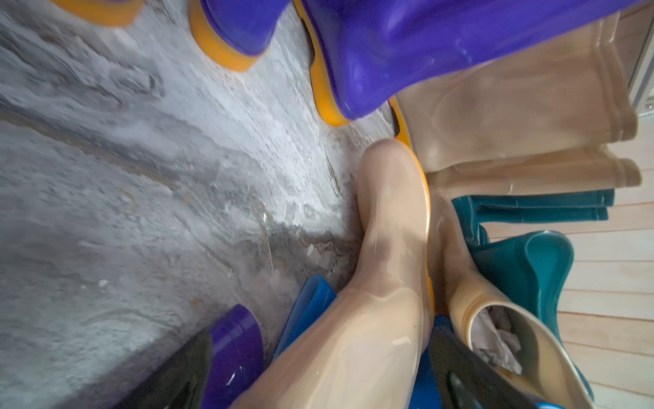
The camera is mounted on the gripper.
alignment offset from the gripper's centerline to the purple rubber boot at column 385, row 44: 58 mm right and 119 mm up
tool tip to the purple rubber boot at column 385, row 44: 227 mm
